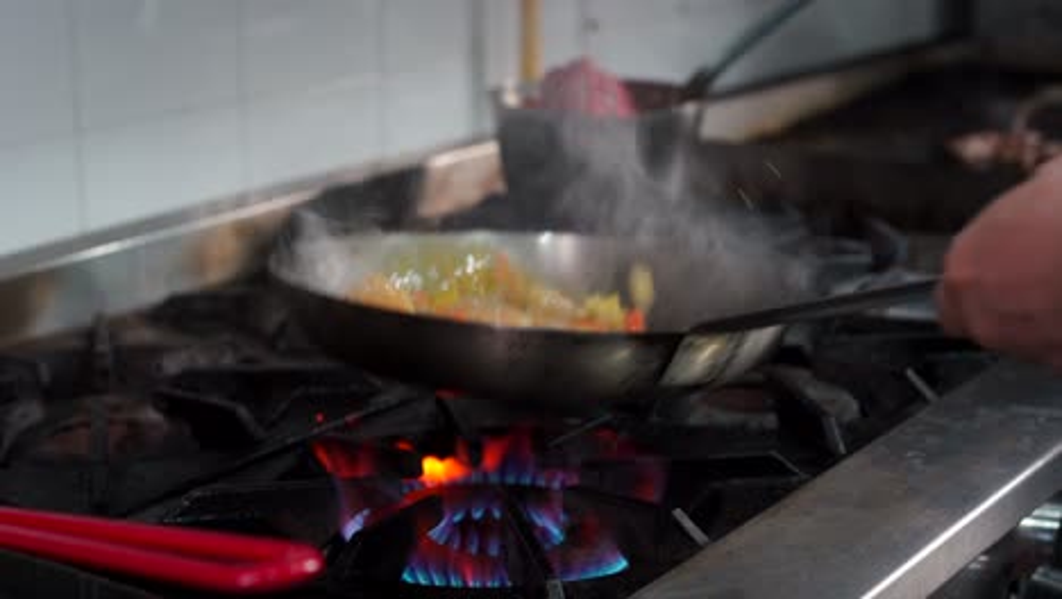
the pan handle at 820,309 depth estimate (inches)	47
